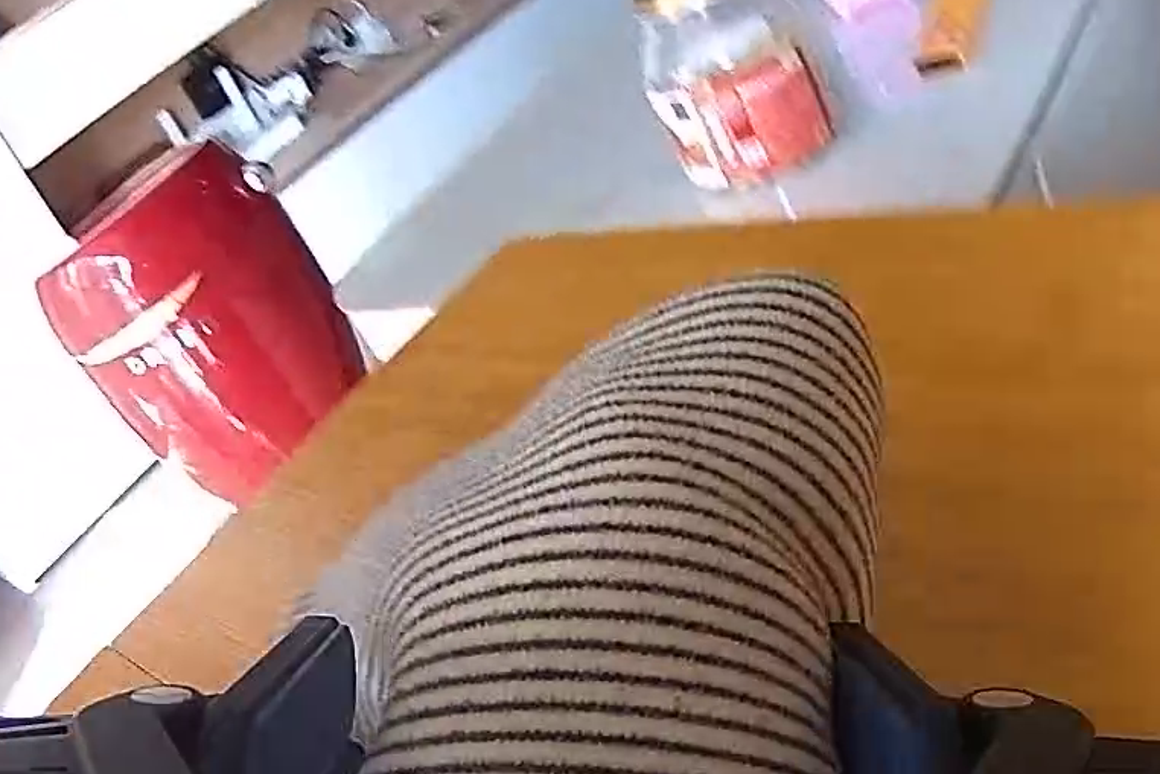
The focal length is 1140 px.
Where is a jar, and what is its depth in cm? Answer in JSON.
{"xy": [732, 93], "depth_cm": 70.1}
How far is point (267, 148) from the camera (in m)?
2.25
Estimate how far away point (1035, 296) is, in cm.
31.7
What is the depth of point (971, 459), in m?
0.28
